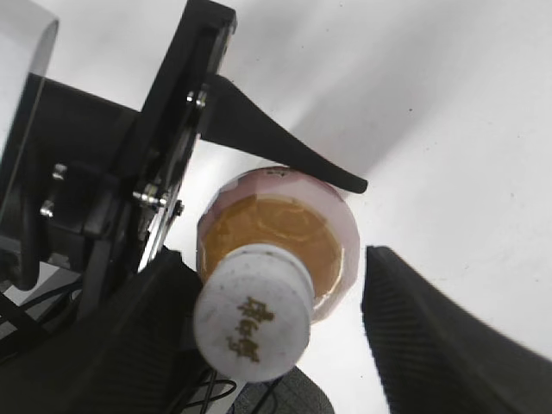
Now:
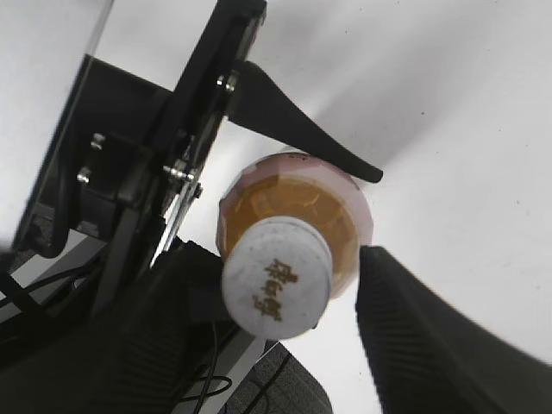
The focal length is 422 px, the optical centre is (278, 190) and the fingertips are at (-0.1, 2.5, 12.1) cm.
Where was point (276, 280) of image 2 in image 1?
[251, 319]
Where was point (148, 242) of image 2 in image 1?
[126, 269]
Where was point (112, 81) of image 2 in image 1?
[71, 105]
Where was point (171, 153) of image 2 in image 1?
[141, 176]
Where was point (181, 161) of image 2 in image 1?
[152, 186]
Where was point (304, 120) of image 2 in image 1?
[280, 133]
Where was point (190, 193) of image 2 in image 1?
[167, 214]
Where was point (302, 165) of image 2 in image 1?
[281, 182]
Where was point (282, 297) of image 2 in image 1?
[258, 337]
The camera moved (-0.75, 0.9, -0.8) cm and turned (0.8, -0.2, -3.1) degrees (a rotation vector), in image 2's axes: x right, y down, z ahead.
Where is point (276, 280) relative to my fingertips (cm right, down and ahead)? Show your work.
Same point in image 1: (251, 319)
Lens distortion: small
Without the rotation = (251, 319) rotated by (-0.8, 0.2, 3.1) degrees = (245, 324)
Parallax in y = 324 - 280 = 44 px
Pixels from centre = 324 - 190 = 134 px
Depth = (focal length * move down - pixels from centre * move ahead) / parallax = (422 * 0.9 - 134 * (-0.8)) / 44 = (379.8 - (-107.2)) / 44 = 487 / 44 = 11.1 cm
Right of the camera = (x - centre x) * depth / focal length = (276 - 278) * 11.1 / 422 = -0.1 cm
Down from the camera = (y - centre y) * depth / focal length = (280 - 190) * 11.1 / 422 = 2.4 cm
From the fingertips = (right, down, depth) - fingertips = (-0.1, 2.4, 11.1) - (-0.1, 2.5, 12.1) = (0.0, -0.1, -1.0) cm
If I closed now, would that point be between the fingertips? yes
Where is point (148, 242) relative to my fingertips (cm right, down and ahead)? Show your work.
Same point in image 1: (126, 269)
Lens distortion: small
Without the rotation = (126, 269) rotated by (-0.8, 0.2, 3.1) degrees = (123, 267)
Parallax in x = 123 - 148 = -25 px
Pixels from centre = 123 - 278 = -155 px
Depth = (focal length * move right - pixels from centre * move ahead) / parallax = (422 * (-0.75) - (-155) * (-0.8)) / (-25) = (-316.5 - 124) / (-25) = -440.5 / (-25) = 17.6 cm
Right of the camera = (x - centre x) * depth / focal length = (148 - 278) * 17.6 / 422 = -5.4 cm
Down from the camera = (y - centre y) * depth / focal length = (242 - 190) * 17.6 / 422 = 2.2 cm
From the fingertips = (right, down, depth) - fingertips = (-5.4, 2.2, 17.6) - (-0.1, 2.5, 12.1) = (-5.3, -0.3, 5.5) cm
If I closed now, would that point be between the fingertips? no
